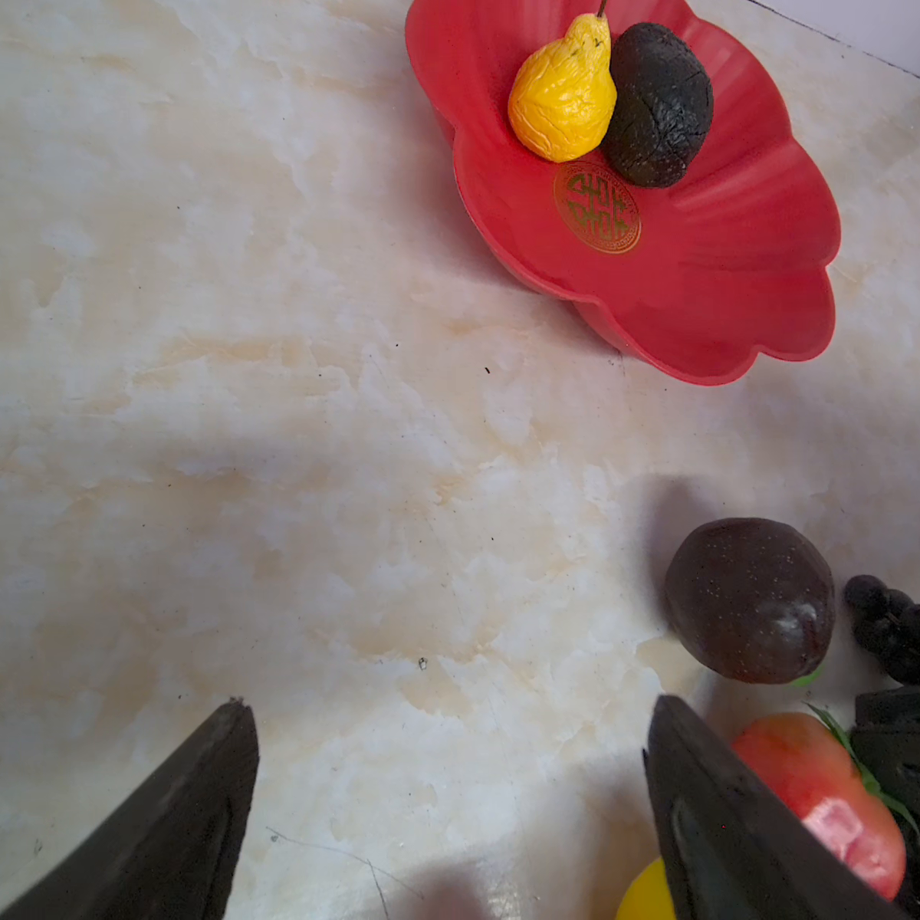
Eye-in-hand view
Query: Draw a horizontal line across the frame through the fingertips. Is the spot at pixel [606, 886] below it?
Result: yes
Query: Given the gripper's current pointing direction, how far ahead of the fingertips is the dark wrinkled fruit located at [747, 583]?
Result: 0.086 m
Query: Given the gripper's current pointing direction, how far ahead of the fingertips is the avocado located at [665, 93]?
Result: 0.254 m
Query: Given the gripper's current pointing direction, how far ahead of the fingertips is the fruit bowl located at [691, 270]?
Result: 0.252 m
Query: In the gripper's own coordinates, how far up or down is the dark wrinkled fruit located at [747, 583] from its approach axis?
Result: 0.042 m down
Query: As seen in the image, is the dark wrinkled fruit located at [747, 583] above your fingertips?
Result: yes
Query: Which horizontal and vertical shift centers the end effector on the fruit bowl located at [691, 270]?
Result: 0.146 m to the right, then 0.035 m up
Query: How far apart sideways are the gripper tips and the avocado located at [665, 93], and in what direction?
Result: 0.115 m to the right
